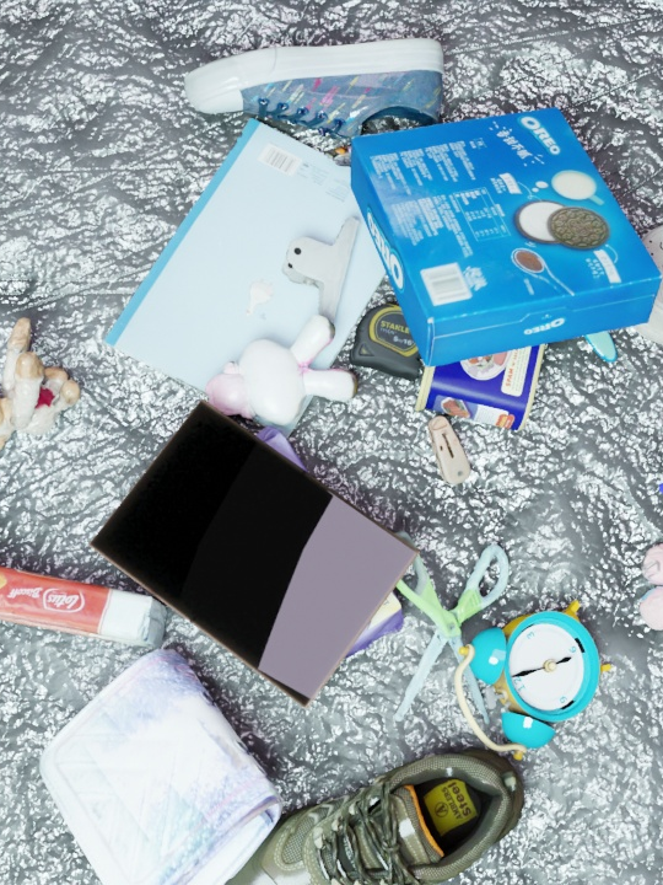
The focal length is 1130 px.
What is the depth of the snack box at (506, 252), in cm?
94.4
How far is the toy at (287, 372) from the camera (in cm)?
93.5
